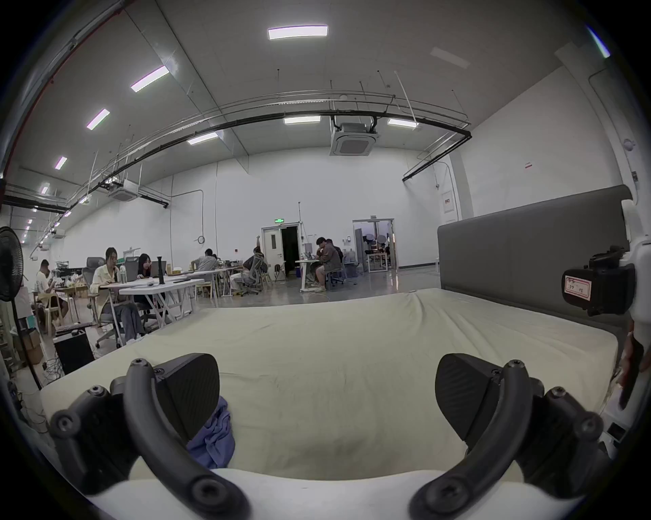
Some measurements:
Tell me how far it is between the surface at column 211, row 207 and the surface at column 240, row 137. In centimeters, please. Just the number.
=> 305.1
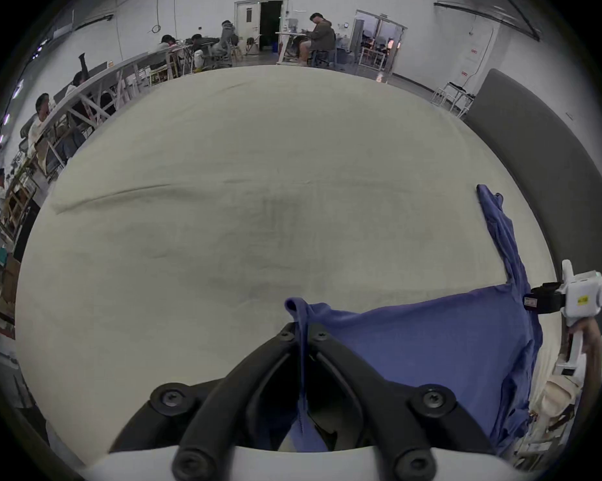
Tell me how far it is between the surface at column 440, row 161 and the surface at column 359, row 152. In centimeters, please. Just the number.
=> 22.8
